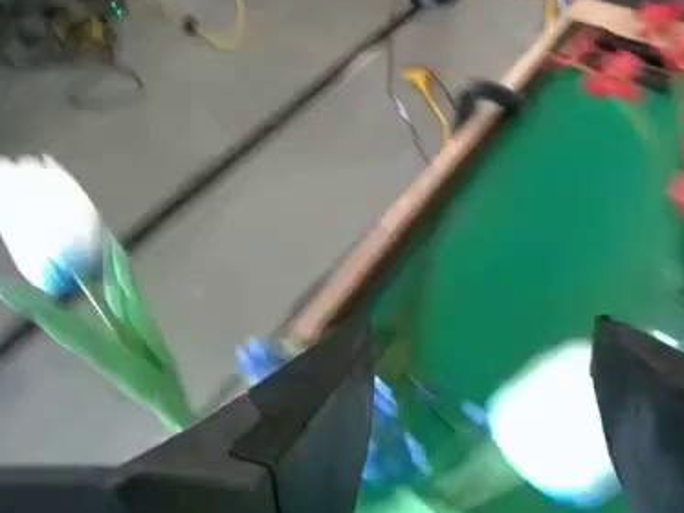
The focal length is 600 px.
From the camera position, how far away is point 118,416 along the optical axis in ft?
4.778

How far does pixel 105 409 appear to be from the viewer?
4.829 feet

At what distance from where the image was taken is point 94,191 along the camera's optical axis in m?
1.993

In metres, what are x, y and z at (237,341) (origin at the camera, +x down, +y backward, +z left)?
(0.213, -1.550, 0.255)

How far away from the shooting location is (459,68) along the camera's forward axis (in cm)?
219.8

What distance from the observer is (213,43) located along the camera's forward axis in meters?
2.511

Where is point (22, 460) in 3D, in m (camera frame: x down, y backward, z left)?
(0.447, -1.422, 0.690)

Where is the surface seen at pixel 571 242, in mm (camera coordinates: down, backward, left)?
(-13, -562, -226)

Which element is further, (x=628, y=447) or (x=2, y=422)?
(x=2, y=422)

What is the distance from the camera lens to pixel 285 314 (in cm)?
158.6

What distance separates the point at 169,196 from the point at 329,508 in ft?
6.366

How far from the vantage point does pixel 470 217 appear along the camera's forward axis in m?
0.601

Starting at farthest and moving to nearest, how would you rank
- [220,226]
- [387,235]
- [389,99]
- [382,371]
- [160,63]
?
[160,63] → [389,99] → [220,226] → [387,235] → [382,371]

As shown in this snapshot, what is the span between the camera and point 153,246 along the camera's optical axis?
5.918ft

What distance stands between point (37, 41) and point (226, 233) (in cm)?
149.0

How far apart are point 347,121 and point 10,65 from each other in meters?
1.437

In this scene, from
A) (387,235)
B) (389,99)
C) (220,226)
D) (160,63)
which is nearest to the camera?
(387,235)

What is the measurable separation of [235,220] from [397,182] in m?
0.500

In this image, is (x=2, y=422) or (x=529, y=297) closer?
(x=529, y=297)

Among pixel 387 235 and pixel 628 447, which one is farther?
pixel 387 235

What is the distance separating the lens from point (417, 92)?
2.129 metres

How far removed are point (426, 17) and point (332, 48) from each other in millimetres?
430

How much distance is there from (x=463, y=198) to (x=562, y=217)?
0.344ft
